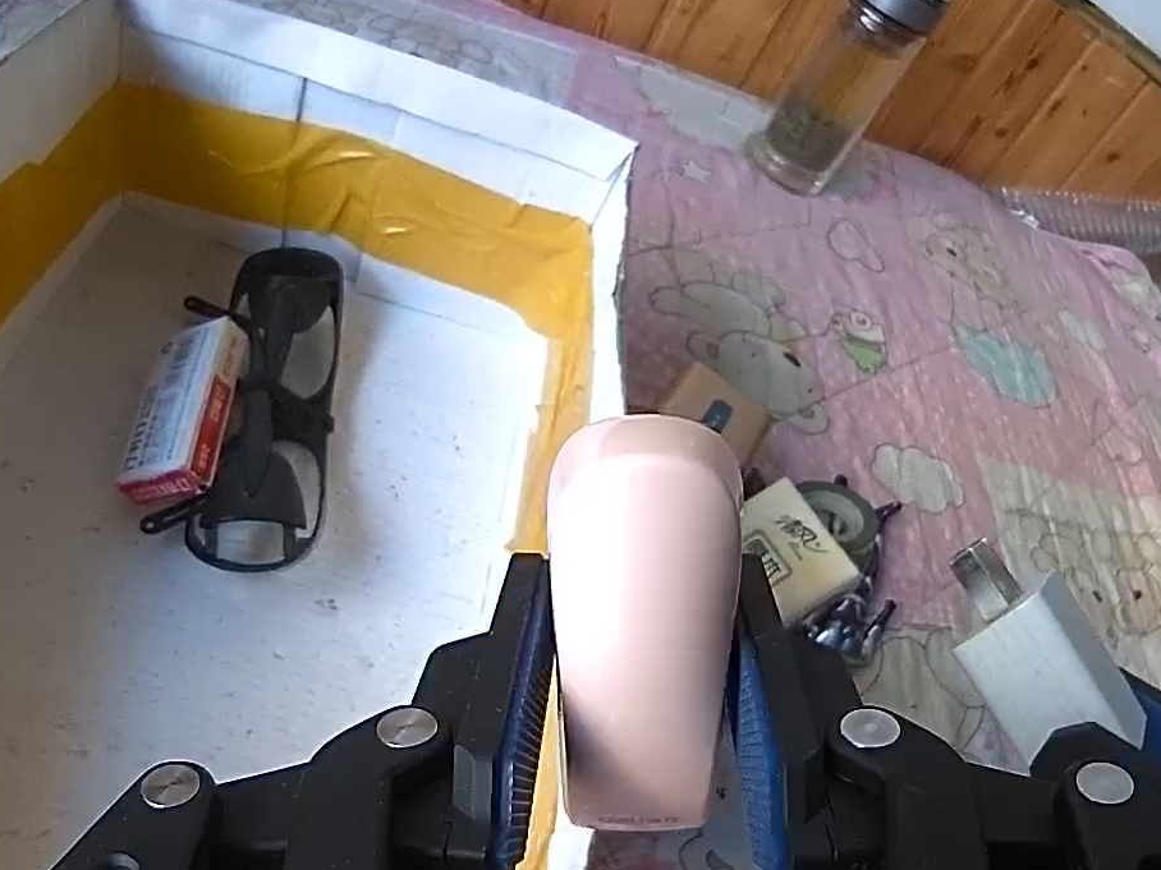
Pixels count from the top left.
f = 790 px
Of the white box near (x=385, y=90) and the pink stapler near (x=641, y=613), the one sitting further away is the white box.
